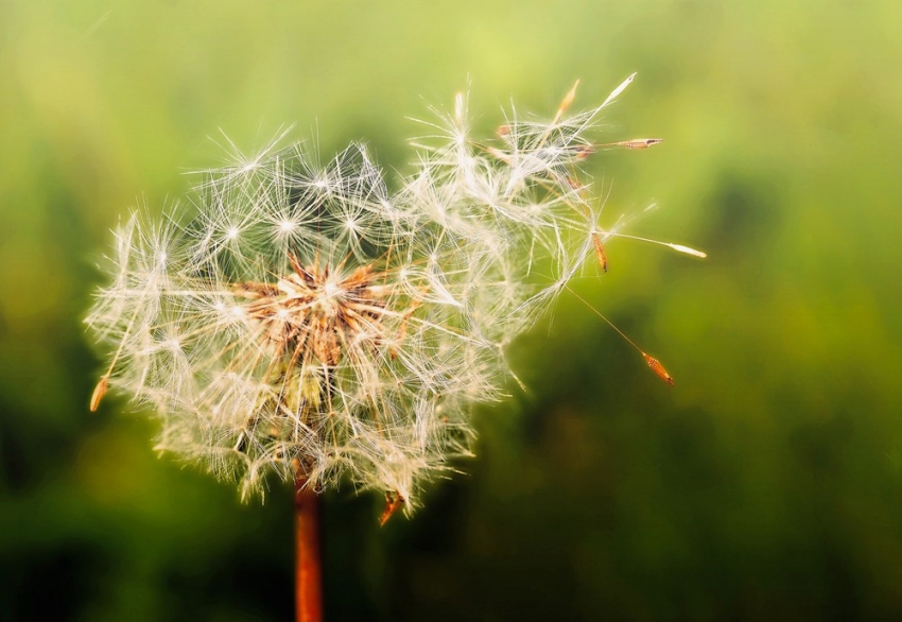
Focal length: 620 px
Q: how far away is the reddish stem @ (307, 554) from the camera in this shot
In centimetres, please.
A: 5.3 cm
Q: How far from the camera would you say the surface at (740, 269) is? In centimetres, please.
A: 5.9 cm
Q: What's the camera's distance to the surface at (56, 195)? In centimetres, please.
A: 6.0 cm
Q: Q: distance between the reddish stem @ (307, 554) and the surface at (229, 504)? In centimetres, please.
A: 1.2 cm
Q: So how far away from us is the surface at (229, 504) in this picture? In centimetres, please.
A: 6.0 cm
